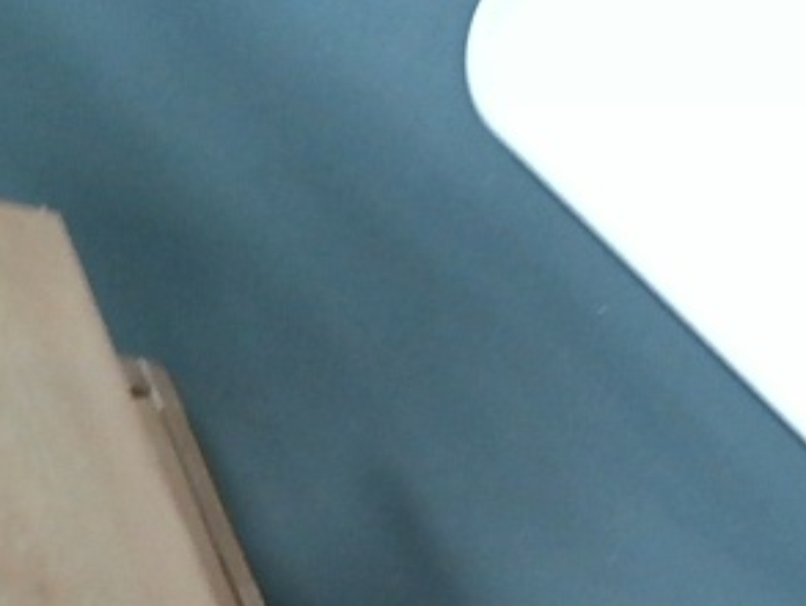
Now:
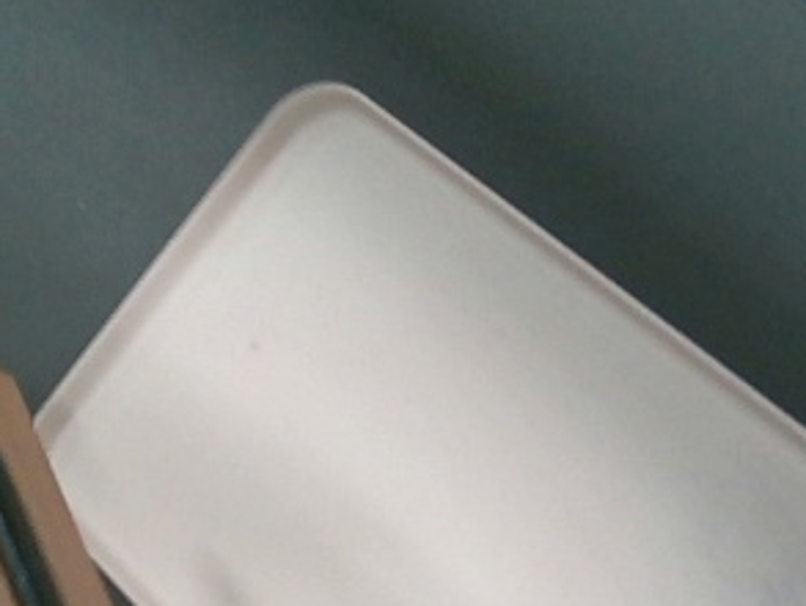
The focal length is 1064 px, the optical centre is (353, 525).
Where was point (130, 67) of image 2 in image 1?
out of view
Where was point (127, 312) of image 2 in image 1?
out of view
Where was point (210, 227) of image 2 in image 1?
out of view
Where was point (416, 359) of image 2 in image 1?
out of view
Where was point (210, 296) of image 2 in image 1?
out of view
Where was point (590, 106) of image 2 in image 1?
out of view
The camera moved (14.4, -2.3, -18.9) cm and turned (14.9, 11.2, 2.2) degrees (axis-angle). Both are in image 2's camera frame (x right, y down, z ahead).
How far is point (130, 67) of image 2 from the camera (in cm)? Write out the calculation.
Same point in image 1: out of view, so can't triangulate
Estimated depth ≈ 58.3 cm
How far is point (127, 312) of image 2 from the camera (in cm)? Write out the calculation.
Same point in image 1: out of view, so can't triangulate
Estimated depth ≈ 56.9 cm
